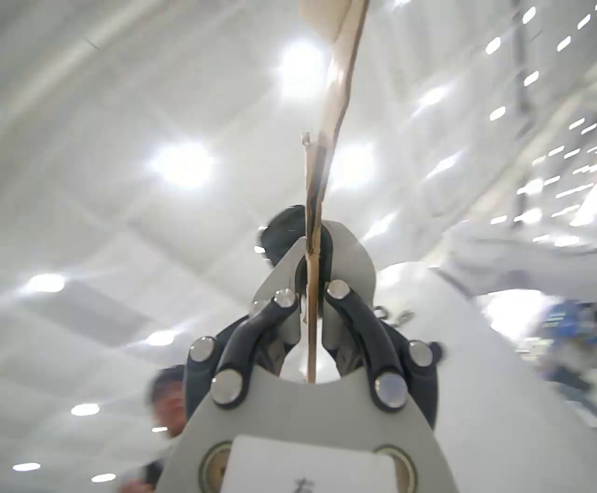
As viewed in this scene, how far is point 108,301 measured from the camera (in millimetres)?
5077

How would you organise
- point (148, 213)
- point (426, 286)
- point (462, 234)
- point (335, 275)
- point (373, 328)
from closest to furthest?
point (373, 328)
point (335, 275)
point (426, 286)
point (462, 234)
point (148, 213)

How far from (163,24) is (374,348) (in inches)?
199.67

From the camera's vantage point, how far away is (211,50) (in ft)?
11.430

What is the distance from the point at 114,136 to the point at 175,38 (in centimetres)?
192.1

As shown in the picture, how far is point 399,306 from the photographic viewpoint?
0.317 metres

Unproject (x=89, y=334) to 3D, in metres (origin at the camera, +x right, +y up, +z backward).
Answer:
(-5.414, -2.491, -4.935)

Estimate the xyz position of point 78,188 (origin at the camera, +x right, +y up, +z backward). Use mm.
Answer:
(-4342, 827, -3808)

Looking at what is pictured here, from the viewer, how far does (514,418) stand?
223mm

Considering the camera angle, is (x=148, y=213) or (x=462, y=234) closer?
(x=462, y=234)

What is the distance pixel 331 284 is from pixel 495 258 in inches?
17.03

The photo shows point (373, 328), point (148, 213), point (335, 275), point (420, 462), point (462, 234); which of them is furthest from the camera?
point (148, 213)

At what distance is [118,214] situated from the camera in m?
4.294

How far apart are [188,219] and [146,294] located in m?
2.425

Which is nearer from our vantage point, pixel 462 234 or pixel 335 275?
pixel 335 275

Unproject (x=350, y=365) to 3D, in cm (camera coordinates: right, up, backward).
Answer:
(1.6, -4.9, -8.1)

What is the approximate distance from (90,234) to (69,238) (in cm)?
42.1

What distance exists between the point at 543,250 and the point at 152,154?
16.881 ft

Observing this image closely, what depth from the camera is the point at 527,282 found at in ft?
1.234

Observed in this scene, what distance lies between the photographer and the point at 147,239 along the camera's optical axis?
472.3cm

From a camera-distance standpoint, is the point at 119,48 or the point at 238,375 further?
the point at 119,48

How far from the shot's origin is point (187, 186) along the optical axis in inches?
173.52

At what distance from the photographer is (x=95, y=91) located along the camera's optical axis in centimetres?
327.1
